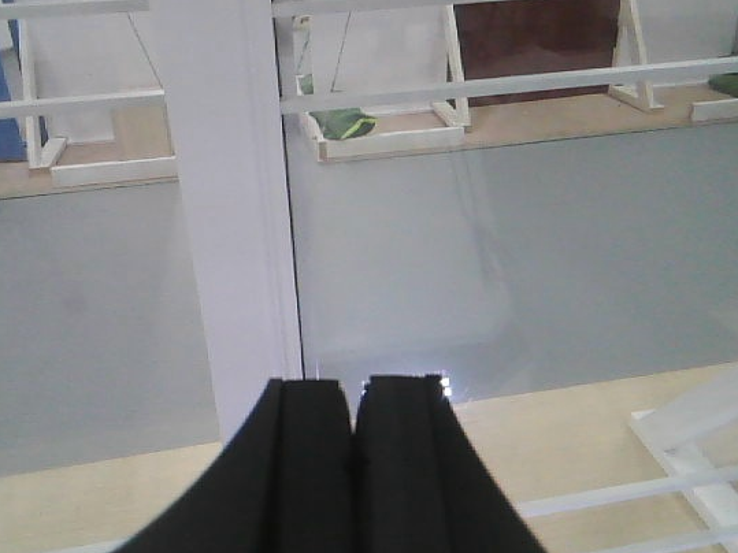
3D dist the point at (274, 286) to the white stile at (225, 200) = 9cm
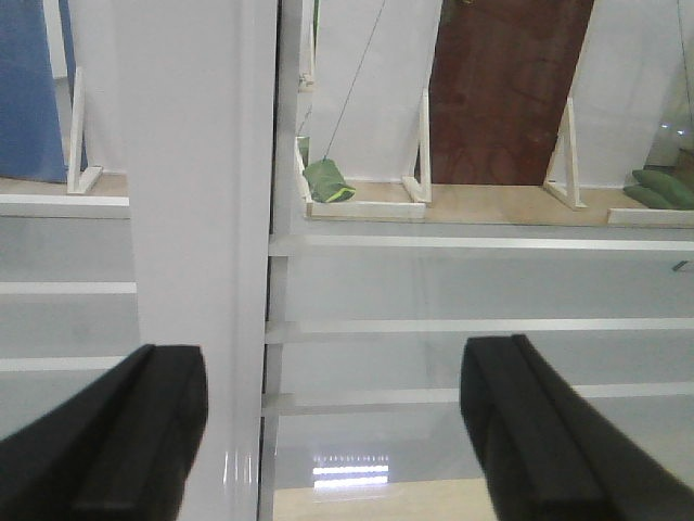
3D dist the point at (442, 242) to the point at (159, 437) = 32cm
